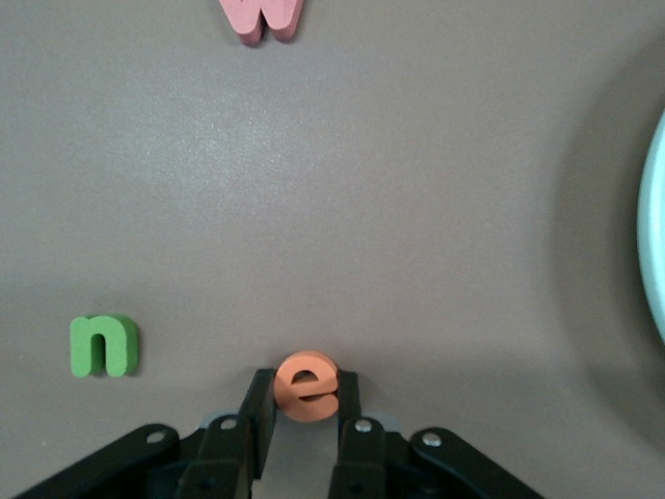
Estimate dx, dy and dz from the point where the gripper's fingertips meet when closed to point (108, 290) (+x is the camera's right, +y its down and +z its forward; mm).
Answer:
(-83, -43, 1)

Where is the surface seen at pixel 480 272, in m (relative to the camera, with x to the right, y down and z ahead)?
(0.057, 0.009, 0.157)

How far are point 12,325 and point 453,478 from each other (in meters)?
0.180

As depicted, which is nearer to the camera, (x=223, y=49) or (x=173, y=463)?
(x=173, y=463)

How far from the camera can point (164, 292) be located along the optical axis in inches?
6.45

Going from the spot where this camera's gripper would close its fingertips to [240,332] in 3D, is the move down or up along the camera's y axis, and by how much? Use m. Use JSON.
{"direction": "up", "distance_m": 0.027}

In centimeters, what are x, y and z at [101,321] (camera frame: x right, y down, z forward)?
(-9.3, 2.8, 15.8)

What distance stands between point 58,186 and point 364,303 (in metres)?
0.137

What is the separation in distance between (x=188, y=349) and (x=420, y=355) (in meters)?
0.093

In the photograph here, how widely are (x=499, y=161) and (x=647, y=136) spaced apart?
0.186 feet

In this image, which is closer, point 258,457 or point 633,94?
point 258,457

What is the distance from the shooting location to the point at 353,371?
158 millimetres

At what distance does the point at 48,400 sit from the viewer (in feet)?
0.542

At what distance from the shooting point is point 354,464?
9.6 cm

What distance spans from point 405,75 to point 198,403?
15.7 centimetres

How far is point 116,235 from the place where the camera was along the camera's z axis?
16.6cm

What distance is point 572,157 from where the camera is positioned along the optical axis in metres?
0.155

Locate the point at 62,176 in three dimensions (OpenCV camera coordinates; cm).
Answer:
(-11.5, -3.2, 16.8)

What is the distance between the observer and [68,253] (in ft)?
0.547

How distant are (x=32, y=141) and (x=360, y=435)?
176mm

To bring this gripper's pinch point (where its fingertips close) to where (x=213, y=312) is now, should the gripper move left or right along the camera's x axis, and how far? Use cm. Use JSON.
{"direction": "left", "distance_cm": 3.8}

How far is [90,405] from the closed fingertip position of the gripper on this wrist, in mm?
90

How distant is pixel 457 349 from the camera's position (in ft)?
0.513

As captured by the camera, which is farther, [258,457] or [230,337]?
[230,337]

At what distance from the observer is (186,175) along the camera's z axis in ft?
0.541
